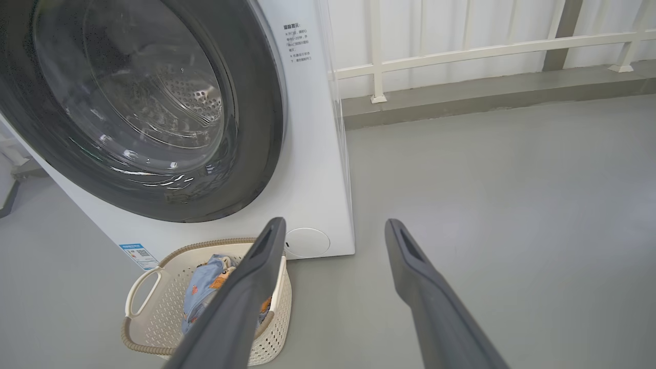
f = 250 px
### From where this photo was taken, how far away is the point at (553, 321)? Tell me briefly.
Roughly 418 millimeters.

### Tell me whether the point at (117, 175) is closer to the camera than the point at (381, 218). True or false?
true

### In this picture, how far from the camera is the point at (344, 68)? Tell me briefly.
1156 millimeters or so.

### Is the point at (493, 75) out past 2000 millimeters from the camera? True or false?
false

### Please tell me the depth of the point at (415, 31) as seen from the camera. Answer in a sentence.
It's about 1103 millimeters away.

